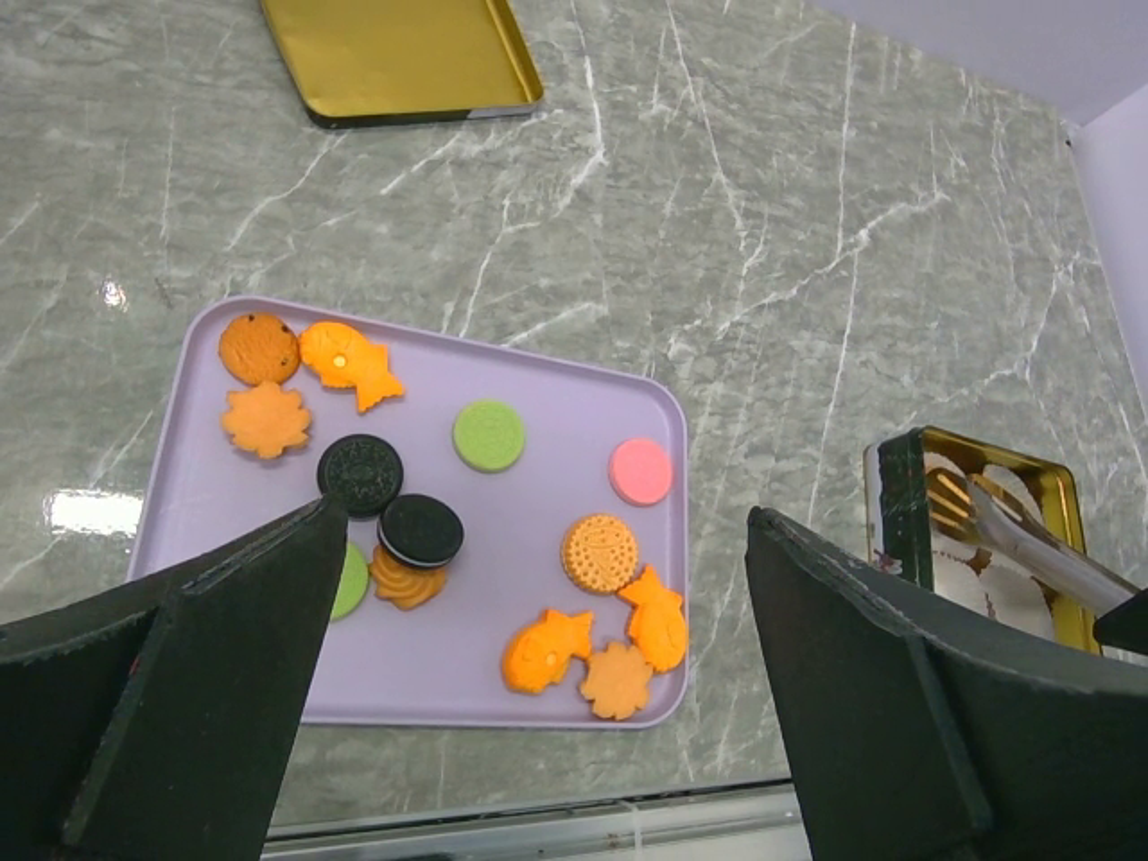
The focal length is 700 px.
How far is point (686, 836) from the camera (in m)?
0.410
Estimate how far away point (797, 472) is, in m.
0.523
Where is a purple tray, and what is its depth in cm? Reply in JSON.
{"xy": [413, 668], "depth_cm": 37.5}
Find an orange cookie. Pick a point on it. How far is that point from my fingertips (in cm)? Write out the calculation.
Where the fingertips would meet: at (543, 518), depth ≈ 14.9 cm
Orange cookie: at (257, 345), depth ≈ 38.6 cm
Forward = object depth − fingertip depth = 38.6 − 14.9 = 23.7 cm
Right of the fingertips ≈ -16.8 cm
Down from the fingertips ≈ -6.7 cm
Total distance = √(forward² + right² + down²) = √(23.7² + (-16.8)² + (-6.7)²) = 29.8 cm
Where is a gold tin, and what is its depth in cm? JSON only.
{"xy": [894, 465], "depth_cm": 52.6}
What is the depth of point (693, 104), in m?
0.596
